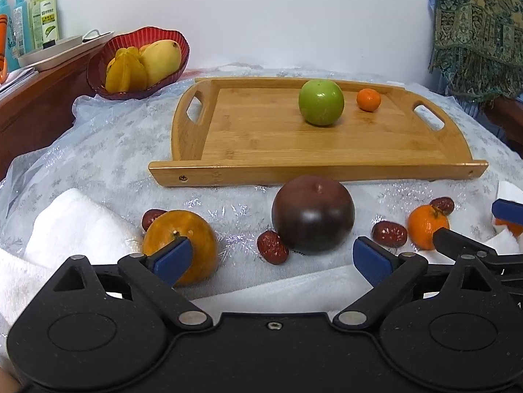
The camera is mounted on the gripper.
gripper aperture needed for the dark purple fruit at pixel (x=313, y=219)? Just about 63 mm.
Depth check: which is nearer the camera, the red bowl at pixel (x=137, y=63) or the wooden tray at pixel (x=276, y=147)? The wooden tray is nearer.
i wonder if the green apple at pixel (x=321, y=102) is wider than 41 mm Yes
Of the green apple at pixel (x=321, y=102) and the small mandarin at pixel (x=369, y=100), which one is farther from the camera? The small mandarin, it's more distant.
